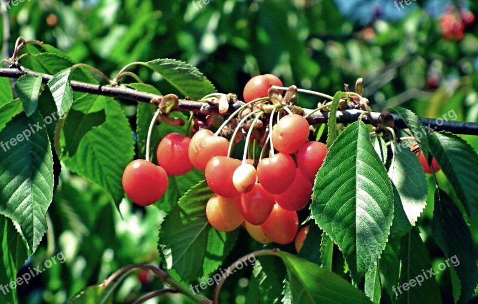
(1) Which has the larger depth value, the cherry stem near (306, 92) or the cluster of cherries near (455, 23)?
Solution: cluster of cherries
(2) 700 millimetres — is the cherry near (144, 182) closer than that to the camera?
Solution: Yes
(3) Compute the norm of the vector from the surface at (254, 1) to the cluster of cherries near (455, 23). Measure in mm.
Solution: 550
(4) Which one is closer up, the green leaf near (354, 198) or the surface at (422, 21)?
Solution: green leaf near (354, 198)
